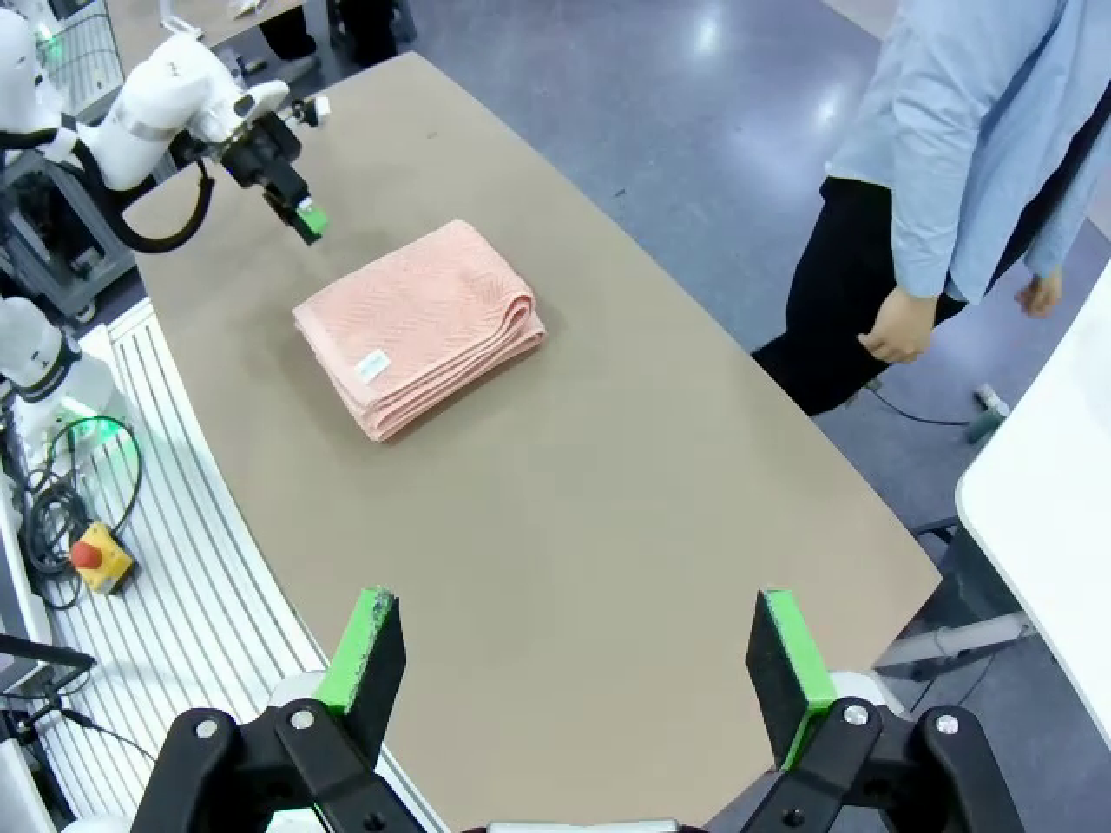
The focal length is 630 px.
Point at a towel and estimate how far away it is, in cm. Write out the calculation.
Pixel: (429, 316)
Opposite edges: (331, 378), (511, 267)
Apparent span = √((511 − 331)² + (378 − 267)²) = 211 px
Real span ≈ 24.0 cm
Distance from the camera = focal length × real span ÷ apparent span = 630 × 24.0 ÷ 211 = 71.7 cm
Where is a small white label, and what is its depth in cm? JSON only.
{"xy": [375, 363], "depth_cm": 66.9}
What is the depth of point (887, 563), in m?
0.641
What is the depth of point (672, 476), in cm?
68.0
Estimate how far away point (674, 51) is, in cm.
234.5
